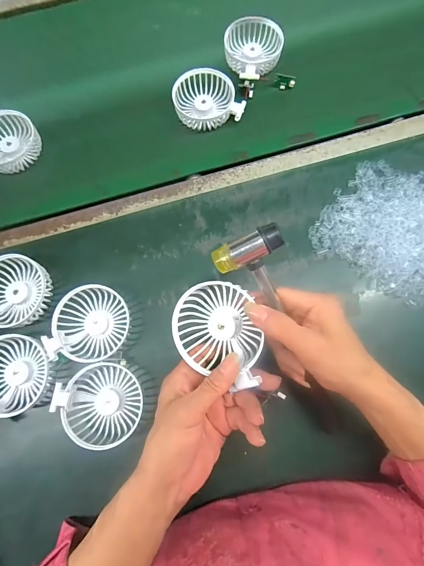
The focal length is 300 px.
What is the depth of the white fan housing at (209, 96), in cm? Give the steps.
Edge pixels: (172, 101), (246, 101)
Actual size ~ 11.0 cm
Size in pixels = 246 - 172 = 74 px
Distance from the camera = focal length * actual size / size in pixels = 300 * 11.0 / 74 = 44.6 cm
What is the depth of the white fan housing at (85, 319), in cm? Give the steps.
Edge pixels: (40, 338), (126, 337)
Actual size ~ 10.5 cm
Size in pixels = sqrt((126 - 40)**2 + (338 - 337)**2) = 86 px
Distance from the camera = focal length * actual size / size in pixels = 300 * 10.5 / 86 = 36.6 cm
